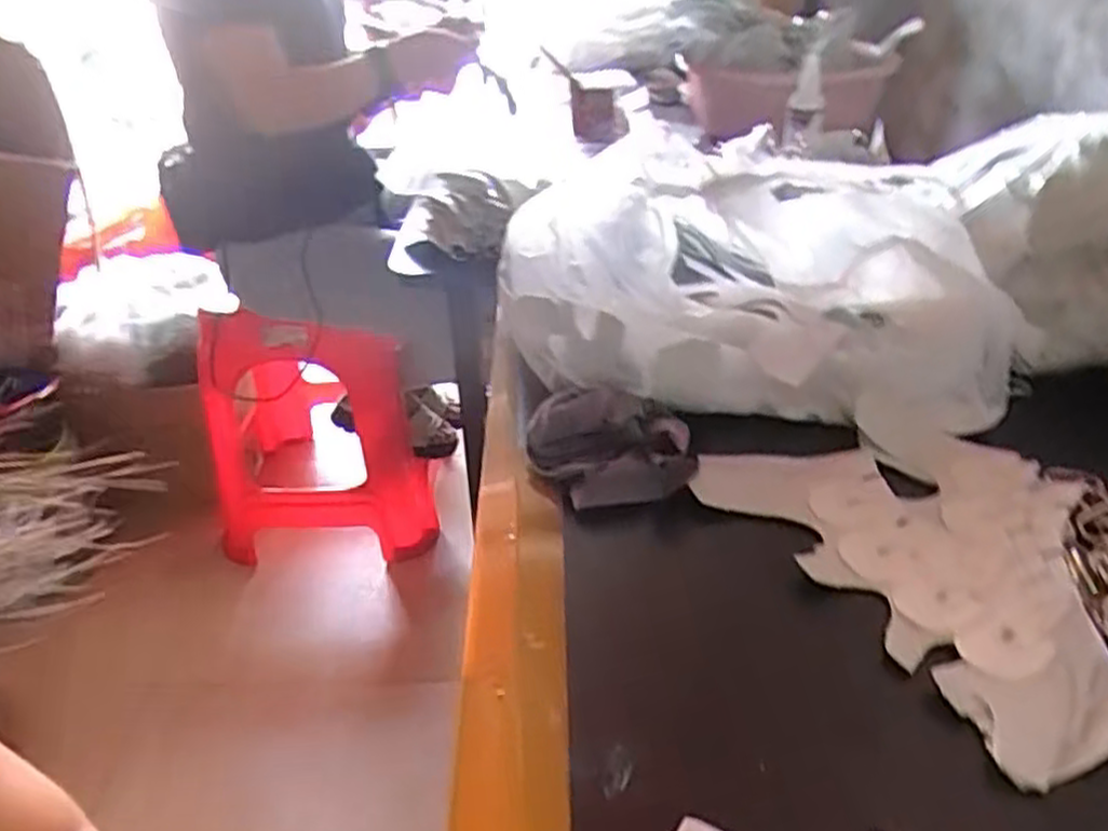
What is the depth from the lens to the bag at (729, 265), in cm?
56.7
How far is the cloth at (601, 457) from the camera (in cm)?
47.1
